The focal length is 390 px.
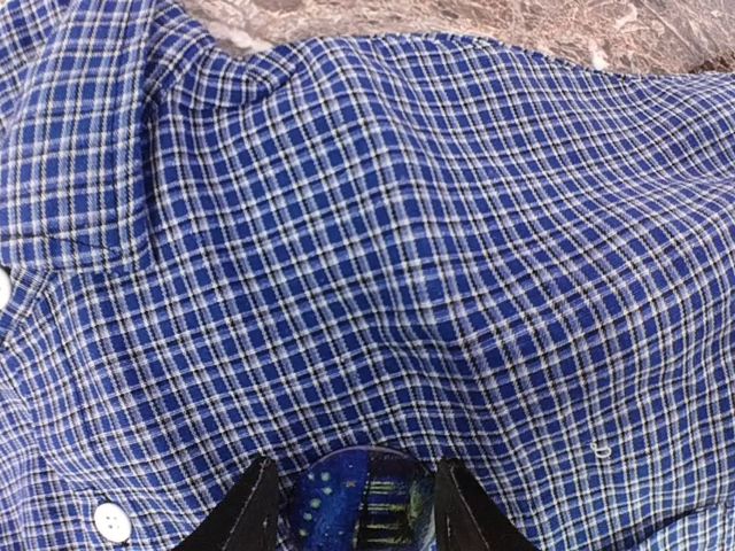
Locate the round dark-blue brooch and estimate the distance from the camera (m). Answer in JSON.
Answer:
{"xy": [360, 503], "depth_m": 0.090}

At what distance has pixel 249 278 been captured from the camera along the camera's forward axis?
0.302 ft

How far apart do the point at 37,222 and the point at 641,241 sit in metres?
0.141

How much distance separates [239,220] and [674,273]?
106 mm

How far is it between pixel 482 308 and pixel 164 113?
0.088m

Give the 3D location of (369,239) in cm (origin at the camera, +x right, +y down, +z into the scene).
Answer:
(0.3, -0.8, 8.8)

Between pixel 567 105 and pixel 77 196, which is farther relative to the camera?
pixel 567 105

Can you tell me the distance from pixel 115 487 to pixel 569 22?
0.692 ft

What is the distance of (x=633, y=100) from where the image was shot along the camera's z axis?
10.3cm

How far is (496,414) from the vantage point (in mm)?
82

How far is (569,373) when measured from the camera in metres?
0.076

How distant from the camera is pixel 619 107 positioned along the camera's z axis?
0.337 ft

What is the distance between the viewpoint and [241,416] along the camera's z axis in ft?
0.295

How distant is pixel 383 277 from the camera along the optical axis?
8.8 centimetres

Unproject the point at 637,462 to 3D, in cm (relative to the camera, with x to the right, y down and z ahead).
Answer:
(7.6, 5.0, 8.0)

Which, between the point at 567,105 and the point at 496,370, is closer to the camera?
the point at 496,370

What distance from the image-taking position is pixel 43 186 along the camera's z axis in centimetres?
6.9
